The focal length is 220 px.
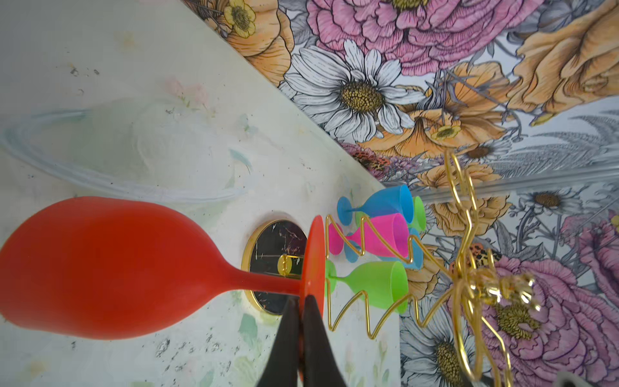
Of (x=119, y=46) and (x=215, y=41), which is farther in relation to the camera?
(x=215, y=41)

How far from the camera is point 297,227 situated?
0.435m

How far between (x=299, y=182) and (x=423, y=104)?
1.084ft

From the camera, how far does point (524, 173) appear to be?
2.224 ft

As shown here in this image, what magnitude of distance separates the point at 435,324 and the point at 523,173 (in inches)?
20.95

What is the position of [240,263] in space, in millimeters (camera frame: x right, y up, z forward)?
(-101, -118, 356)

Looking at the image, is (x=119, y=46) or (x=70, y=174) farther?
(x=119, y=46)

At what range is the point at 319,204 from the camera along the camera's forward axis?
0.531 m

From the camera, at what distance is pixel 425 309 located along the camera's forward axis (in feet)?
2.520

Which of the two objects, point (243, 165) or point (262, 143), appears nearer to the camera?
point (243, 165)

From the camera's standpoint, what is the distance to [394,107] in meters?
0.518

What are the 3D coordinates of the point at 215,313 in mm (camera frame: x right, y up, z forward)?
(-125, -172, 315)

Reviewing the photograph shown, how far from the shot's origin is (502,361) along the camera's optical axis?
0.608 meters

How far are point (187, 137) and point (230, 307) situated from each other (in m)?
0.249

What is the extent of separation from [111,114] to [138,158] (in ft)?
0.185

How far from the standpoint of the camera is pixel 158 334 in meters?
0.264

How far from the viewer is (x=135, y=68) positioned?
29.3cm
